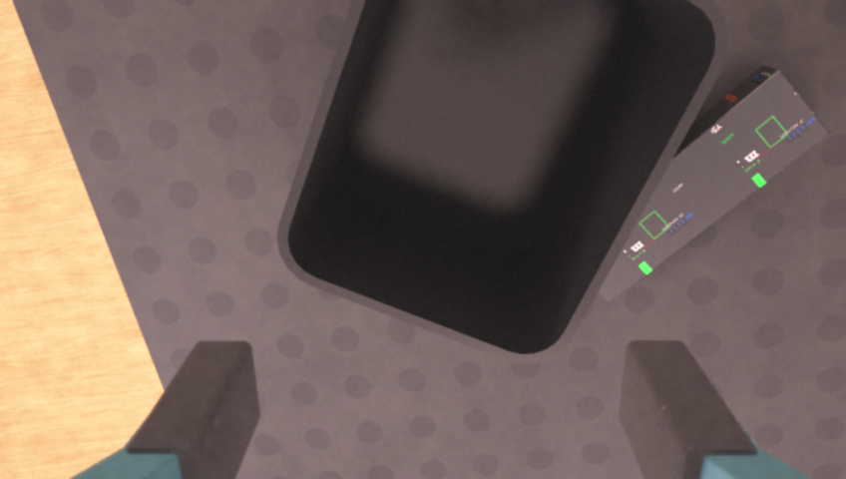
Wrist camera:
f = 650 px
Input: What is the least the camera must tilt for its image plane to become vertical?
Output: 68 deg
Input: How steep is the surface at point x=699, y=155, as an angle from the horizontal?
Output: 0 deg
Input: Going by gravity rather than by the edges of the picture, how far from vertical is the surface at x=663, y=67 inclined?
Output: 0 deg
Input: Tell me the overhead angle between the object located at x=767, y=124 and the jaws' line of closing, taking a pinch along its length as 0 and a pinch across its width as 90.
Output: 44 deg
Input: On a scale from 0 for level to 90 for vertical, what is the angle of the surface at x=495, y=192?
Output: 0 deg
